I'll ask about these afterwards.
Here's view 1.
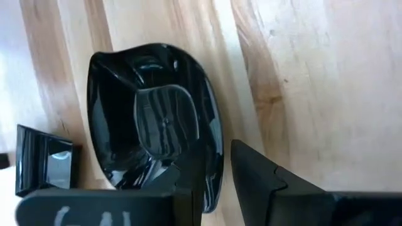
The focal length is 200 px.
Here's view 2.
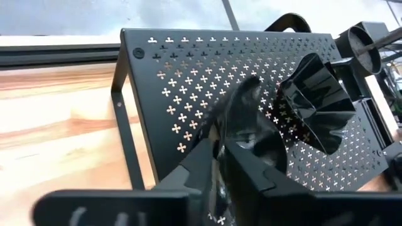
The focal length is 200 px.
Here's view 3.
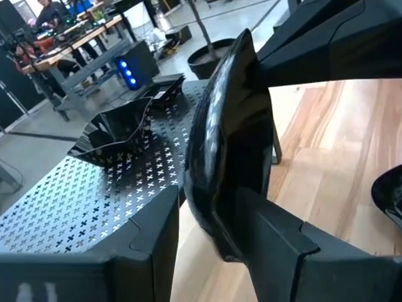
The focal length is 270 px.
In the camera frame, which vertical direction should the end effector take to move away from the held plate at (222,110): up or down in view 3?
Down
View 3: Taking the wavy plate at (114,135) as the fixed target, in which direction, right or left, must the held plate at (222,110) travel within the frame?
Left
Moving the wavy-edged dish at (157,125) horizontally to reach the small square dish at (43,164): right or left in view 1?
Left
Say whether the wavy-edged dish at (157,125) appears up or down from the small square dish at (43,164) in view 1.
Up
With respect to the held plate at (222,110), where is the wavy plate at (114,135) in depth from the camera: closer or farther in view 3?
Farther
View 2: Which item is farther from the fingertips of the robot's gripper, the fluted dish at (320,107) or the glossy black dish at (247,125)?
The fluted dish
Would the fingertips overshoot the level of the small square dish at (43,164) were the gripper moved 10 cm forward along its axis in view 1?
Yes
